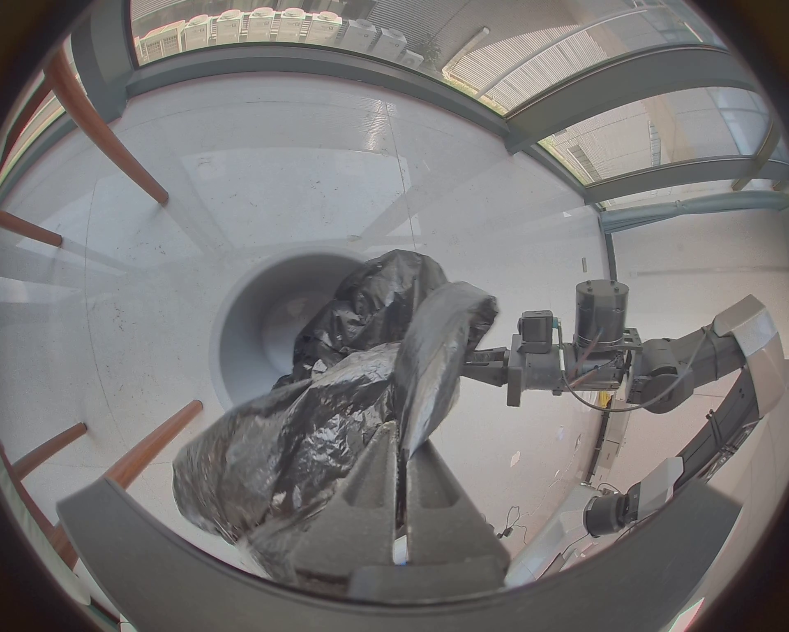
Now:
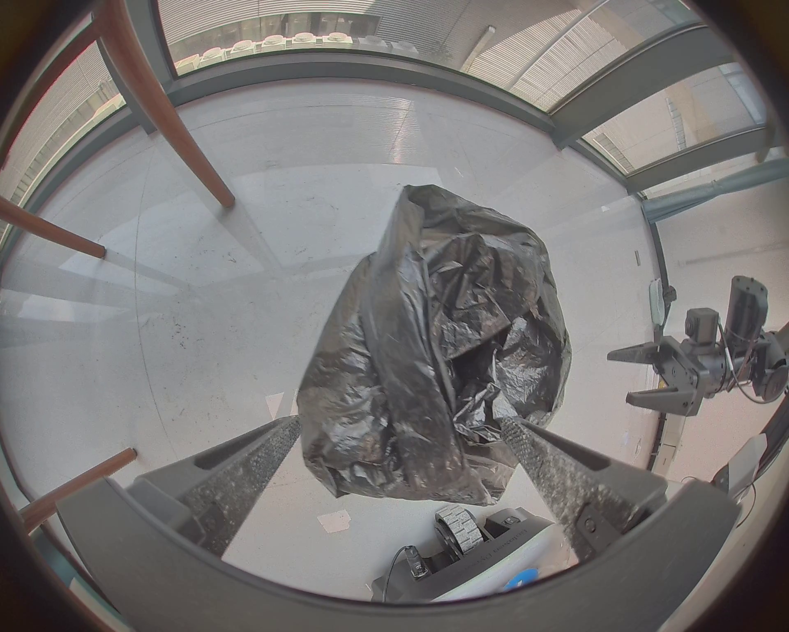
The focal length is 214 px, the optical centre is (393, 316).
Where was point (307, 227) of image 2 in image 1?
[228, 222]
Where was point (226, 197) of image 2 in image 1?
[160, 195]
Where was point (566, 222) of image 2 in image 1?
[504, 227]
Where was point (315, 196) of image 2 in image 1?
[239, 193]
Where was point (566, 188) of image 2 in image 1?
[512, 194]
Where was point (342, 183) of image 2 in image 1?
[266, 181]
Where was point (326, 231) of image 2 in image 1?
[244, 226]
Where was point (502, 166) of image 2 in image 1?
[440, 167]
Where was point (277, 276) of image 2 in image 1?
[199, 268]
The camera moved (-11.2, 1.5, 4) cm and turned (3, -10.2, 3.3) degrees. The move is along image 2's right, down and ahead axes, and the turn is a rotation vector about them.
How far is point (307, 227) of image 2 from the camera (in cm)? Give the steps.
In image 1: (228, 222)
Lens distortion: too large to triangulate
Depth by eye: about 35.7 cm
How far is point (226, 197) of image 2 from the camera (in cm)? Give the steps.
In image 1: (160, 195)
Lens distortion: too large to triangulate
Depth by eye: about 28.4 cm
